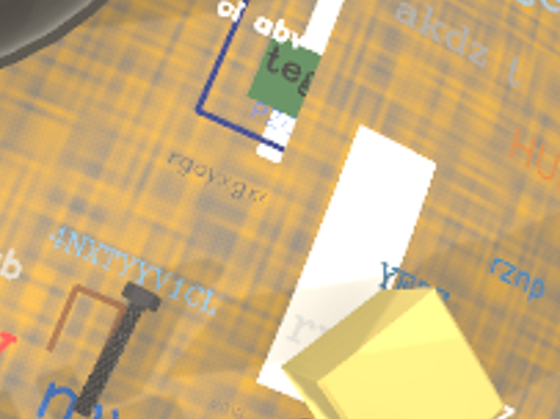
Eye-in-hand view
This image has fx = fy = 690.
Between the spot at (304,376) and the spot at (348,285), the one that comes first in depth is the spot at (304,376).
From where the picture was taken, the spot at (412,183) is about 214 mm away.
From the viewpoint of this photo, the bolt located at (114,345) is 180 mm away.
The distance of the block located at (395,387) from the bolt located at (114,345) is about 75 mm.
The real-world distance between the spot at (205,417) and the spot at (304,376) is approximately 37 mm.
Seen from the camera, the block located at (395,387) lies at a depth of 165 mm.
